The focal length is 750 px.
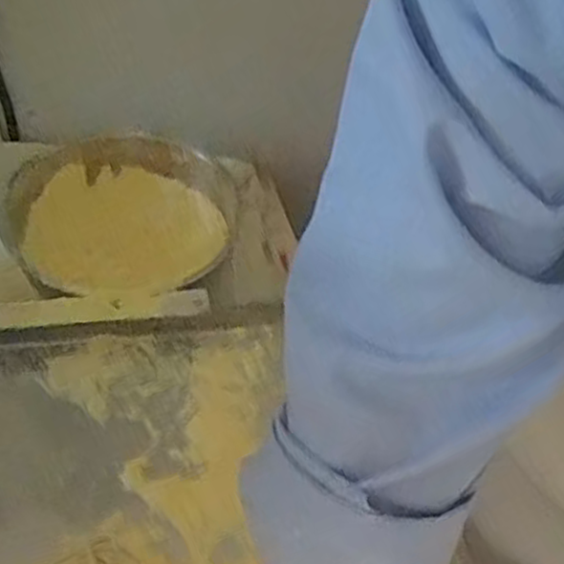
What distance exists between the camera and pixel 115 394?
2.359 ft

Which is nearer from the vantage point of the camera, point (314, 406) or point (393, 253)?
point (393, 253)

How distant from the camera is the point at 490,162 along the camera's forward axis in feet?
0.834

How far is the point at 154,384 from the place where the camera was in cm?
73.6

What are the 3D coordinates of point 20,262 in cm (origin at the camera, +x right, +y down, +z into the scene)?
(-25.2, -1.9, 71.7)

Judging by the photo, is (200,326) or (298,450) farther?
(200,326)

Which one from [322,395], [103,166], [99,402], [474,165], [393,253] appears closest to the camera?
[474,165]

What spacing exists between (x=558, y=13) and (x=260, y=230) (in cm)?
74.8

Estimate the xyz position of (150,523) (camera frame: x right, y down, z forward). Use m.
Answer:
(-0.117, 0.215, 0.645)

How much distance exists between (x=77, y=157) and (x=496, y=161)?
2.326ft

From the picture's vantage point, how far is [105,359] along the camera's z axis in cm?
74.2

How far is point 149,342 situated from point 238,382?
102 millimetres

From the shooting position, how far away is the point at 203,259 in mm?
935

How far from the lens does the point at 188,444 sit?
0.700m

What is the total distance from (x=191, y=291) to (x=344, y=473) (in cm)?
43.8

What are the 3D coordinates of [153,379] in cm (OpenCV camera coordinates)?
(-12.8, 9.8, 73.8)

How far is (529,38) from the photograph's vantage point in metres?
0.225

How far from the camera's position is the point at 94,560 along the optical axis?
602 millimetres

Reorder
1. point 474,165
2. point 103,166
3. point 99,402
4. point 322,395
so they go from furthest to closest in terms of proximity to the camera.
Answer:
point 103,166 → point 99,402 → point 322,395 → point 474,165

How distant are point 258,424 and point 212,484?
76mm

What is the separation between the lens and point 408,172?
262mm

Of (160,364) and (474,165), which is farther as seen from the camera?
(160,364)

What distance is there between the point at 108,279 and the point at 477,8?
0.734 meters
